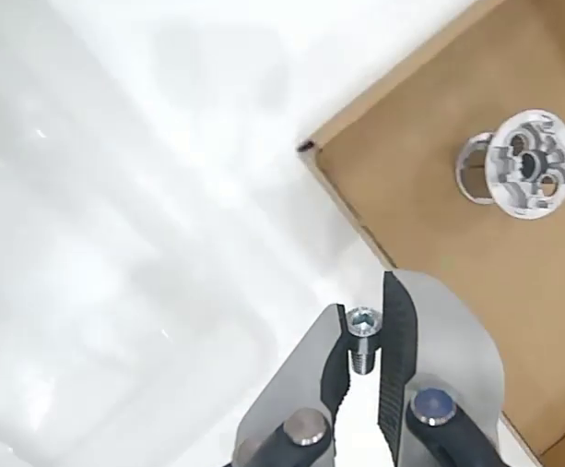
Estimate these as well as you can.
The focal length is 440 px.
Query: Distance of the small silver bolt at pixel [364, 331] relative to pixel [282, 36] in m? Roughly is fine.
Result: About 0.21 meters
Query: Distance of pixel [44, 428] from the lens in m? Roughly is fine.
Result: About 0.29 meters
Query: How far does the camera sit from the small silver bolt at pixel [364, 331] in m? Roughly is fine.
Result: About 0.12 meters
Query: what depth is pixel [450, 145] at
Answer in m. Roughly is fine.
Result: About 0.28 meters
Query: Where along the depth axis is pixel [76, 142], counting from the camera in m? Roughly is fine.
Result: About 0.27 meters
Query: How far is pixel [52, 110] from me, looking through this camera in m? Roughly is fine.
Result: About 0.27 meters
